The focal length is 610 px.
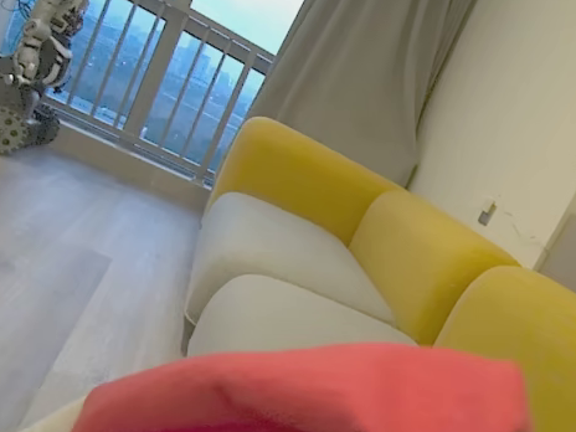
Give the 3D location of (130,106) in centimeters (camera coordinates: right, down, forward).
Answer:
(-86.6, -61.1, 394.9)

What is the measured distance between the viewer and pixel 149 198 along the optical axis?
3670mm

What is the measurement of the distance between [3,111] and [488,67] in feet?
7.429

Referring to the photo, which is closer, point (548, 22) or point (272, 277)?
point (272, 277)

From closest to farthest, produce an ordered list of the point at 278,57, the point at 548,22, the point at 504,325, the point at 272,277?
the point at 504,325
the point at 272,277
the point at 548,22
the point at 278,57

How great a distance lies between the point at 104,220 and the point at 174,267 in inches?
17.00

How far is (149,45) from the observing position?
153.73 inches

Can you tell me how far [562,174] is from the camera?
2052 mm

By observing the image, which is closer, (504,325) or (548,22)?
(504,325)

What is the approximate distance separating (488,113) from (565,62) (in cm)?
52.0

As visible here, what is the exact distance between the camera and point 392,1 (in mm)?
3623

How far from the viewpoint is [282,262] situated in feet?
6.039

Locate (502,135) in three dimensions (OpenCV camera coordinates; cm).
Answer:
(93.1, -35.3, 264.6)

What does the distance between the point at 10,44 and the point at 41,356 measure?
2.482m

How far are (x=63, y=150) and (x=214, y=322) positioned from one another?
252.0cm

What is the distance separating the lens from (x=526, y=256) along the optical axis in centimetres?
203.4

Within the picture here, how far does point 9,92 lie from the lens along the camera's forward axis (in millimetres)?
3177

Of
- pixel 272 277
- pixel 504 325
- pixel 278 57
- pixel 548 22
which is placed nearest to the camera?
pixel 504 325

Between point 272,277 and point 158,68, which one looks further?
point 158,68

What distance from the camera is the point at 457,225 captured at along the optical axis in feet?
6.800

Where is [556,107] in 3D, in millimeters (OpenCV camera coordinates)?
(1032, -426, 2305)

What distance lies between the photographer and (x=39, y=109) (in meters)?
3.391

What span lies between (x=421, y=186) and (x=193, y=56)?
5.140 ft
